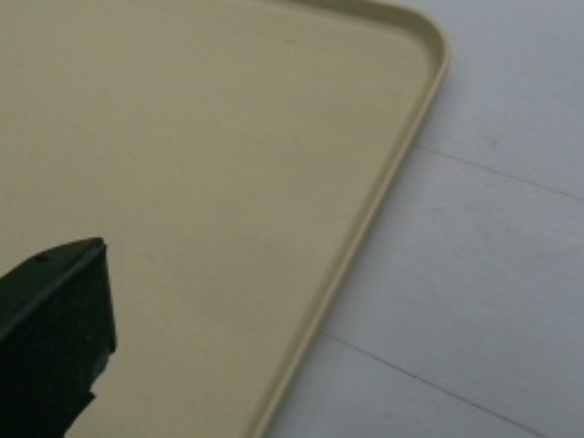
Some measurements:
So how far away from us is the white tabletop at column 573, row 121 in this picture (cm)? Tell me briefly.
Answer:
Roughly 22cm from the viewpoint.
What's nearer the camera in this picture, the spot at pixel column 88, row 137 or the spot at pixel column 400, row 224? Tell me briefly.
Answer:
The spot at pixel column 400, row 224 is closest.
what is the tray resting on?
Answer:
a pale, whitish surface
Let me check the distance from the spot at pixel column 204, row 321 to the white tabletop at column 573, row 121. Answer in cm. Tell me briefly.
Answer:
It's about 19cm.
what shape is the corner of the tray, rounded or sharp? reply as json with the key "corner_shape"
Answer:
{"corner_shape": "rounded"}
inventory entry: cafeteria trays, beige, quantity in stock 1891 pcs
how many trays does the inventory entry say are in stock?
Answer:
the entry lists 1891 pcs in stock.
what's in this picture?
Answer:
a close-up of a beige tray with a raised rim on a pale surface marked with thin dark lines, with a dark gripper finger poking in at the lower left.
